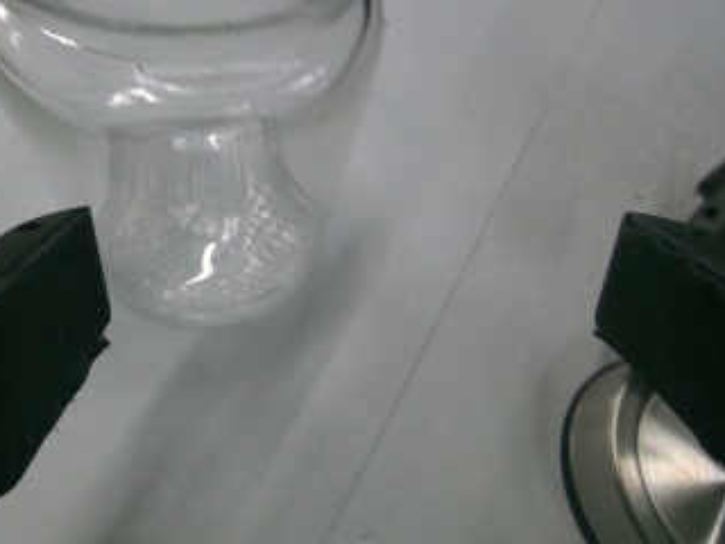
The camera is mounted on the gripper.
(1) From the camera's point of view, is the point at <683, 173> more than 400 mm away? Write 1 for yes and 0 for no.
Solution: 0
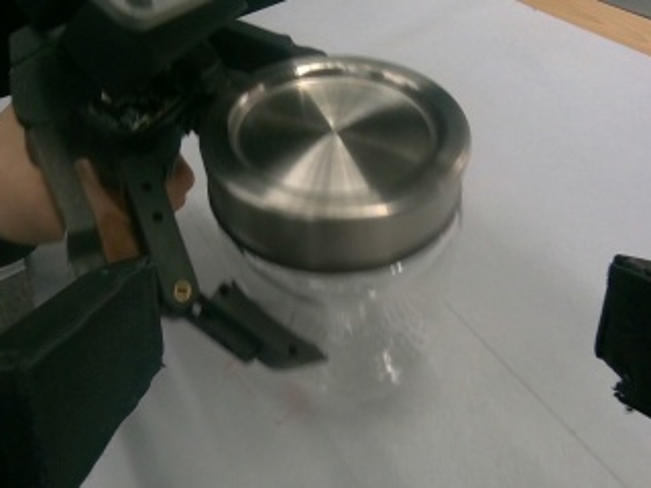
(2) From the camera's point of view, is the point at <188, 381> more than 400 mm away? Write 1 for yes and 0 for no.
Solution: 0
